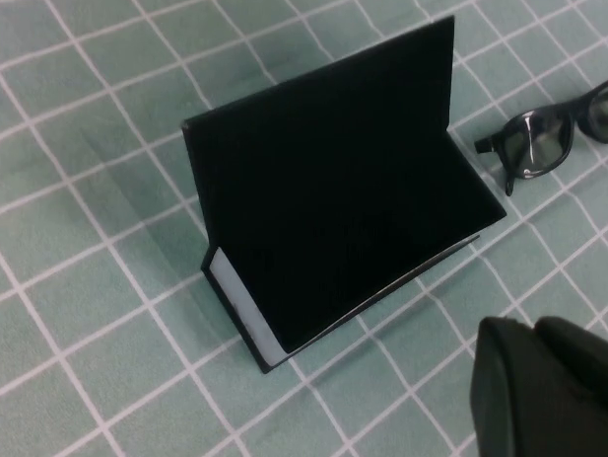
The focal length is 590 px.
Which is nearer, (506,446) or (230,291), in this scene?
(506,446)

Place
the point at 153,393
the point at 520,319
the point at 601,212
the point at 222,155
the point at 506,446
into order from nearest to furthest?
the point at 506,446 → the point at 222,155 → the point at 153,393 → the point at 520,319 → the point at 601,212

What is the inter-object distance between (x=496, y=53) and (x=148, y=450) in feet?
1.157

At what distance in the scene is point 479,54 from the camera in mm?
434

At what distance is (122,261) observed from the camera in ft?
1.017

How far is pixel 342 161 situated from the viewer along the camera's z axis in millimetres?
305

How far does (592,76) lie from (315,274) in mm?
299

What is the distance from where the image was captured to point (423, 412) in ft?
1.047

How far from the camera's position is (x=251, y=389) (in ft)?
0.986

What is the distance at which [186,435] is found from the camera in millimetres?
285

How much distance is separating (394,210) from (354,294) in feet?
0.180

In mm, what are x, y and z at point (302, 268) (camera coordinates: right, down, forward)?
(-1, 20, 295)

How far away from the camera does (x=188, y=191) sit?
1.098 feet

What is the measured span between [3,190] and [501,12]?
368mm

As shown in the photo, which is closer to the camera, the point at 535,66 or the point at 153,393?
the point at 153,393

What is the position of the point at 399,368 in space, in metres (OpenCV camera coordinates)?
(0.052, 0.077, 0.325)

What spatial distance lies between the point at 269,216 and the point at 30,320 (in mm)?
125

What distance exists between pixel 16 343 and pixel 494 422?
265mm

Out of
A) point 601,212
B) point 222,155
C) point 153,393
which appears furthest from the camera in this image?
point 601,212

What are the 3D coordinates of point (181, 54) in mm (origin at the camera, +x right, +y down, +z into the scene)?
(-75, -107, 369)

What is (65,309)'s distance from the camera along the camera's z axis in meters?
0.293

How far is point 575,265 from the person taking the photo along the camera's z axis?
383 mm

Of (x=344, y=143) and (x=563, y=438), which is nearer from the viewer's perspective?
(x=563, y=438)
